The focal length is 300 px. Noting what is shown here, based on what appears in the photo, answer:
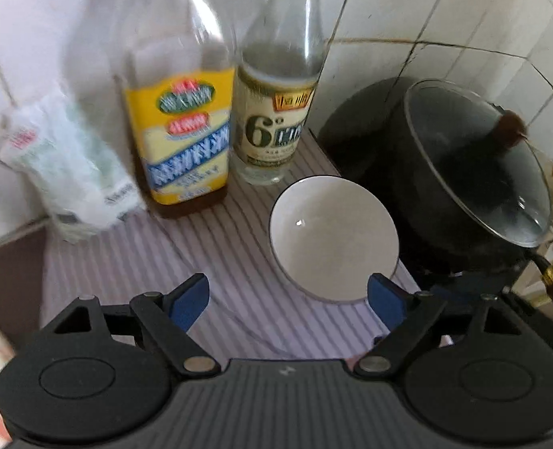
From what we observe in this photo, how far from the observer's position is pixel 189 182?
0.243 m

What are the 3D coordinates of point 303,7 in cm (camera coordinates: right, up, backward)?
(1.8, 14.5, -16.2)

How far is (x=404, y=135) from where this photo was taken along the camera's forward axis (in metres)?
0.270

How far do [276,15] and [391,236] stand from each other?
0.202 meters

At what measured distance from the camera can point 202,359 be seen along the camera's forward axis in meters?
0.064

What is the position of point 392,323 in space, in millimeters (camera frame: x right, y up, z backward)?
(47, -41, -111)

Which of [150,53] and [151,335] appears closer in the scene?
[151,335]

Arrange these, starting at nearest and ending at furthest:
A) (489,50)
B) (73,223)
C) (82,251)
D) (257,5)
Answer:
(257,5), (73,223), (82,251), (489,50)

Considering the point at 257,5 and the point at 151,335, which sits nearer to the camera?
the point at 151,335

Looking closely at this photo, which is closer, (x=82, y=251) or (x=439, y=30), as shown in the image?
(x=82, y=251)

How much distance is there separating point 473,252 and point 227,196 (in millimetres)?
265

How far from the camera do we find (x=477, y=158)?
25.7cm

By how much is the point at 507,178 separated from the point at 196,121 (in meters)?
0.307

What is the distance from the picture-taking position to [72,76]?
163 millimetres

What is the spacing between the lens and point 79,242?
25.2 cm

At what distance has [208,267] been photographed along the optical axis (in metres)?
0.268

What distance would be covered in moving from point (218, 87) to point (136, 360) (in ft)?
0.544

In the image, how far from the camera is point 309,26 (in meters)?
0.175

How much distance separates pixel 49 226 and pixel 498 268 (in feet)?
1.633

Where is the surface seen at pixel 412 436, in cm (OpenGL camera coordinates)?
(2.4, -3.8, -3.9)

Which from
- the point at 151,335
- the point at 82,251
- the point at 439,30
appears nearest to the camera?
the point at 151,335

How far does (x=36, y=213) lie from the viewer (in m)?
0.246

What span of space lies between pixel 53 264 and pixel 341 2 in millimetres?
376
